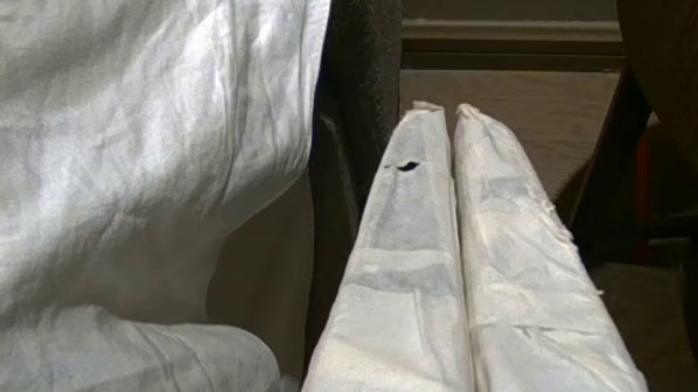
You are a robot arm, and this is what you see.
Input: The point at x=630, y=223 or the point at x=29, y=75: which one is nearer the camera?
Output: The point at x=29, y=75 is closer.
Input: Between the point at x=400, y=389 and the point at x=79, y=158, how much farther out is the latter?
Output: The point at x=79, y=158 is 112 millimetres farther back.
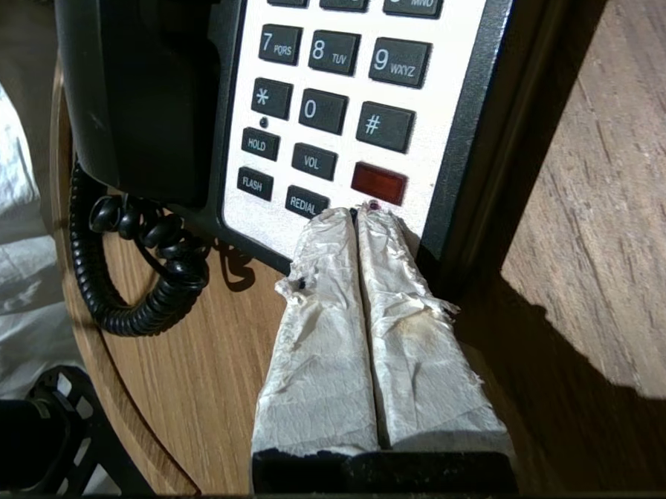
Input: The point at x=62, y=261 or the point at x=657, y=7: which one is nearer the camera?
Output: The point at x=657, y=7 is closer.
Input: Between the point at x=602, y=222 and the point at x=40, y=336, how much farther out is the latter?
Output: The point at x=40, y=336 is 435 millimetres farther back.
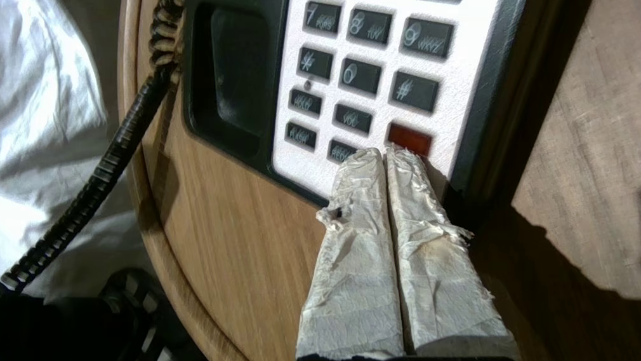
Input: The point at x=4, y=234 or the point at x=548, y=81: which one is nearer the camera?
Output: The point at x=548, y=81 is closer.
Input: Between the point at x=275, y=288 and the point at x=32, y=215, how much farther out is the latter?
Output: The point at x=32, y=215 is 297 millimetres farther back.
